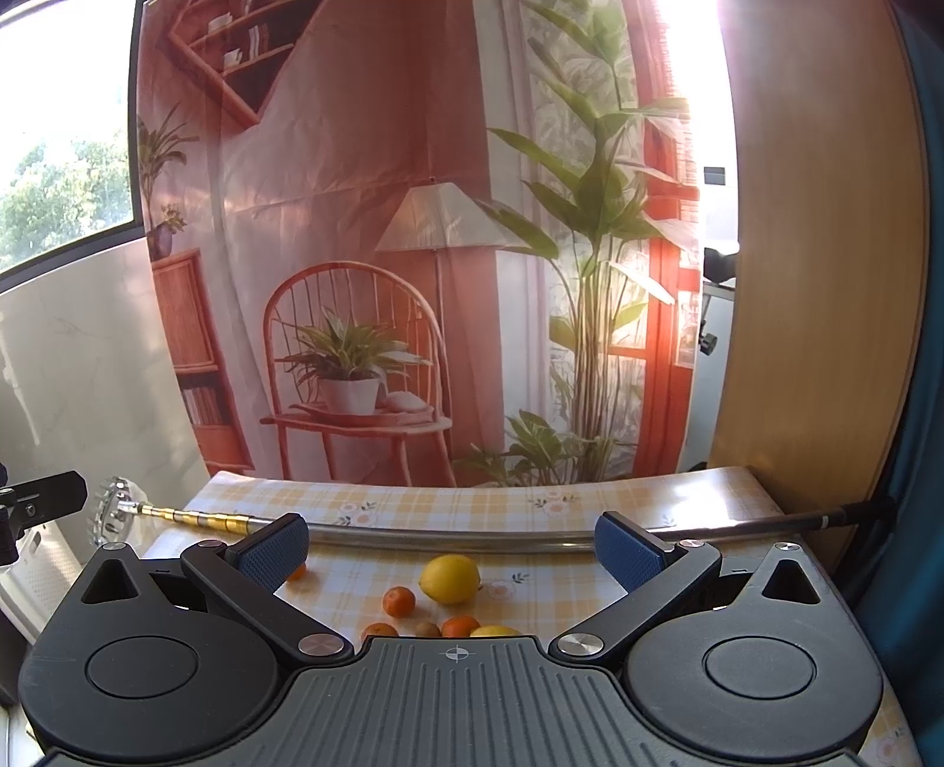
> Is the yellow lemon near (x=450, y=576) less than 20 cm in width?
yes
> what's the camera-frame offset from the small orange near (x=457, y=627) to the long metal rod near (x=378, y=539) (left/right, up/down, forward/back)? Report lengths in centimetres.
left by 10 cm, up by 5 cm and forward by 14 cm
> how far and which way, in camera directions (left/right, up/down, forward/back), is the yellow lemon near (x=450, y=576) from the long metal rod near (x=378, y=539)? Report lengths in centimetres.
right by 9 cm, down by 1 cm and back by 9 cm
